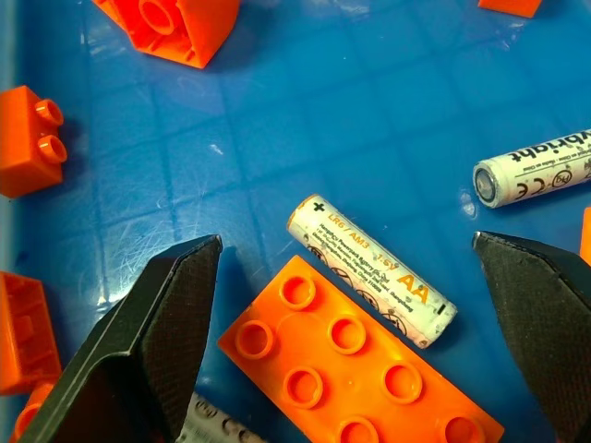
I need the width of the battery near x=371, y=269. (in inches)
0.5 in

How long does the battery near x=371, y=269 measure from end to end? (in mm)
49 mm

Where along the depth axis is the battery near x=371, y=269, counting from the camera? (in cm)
9.6 cm

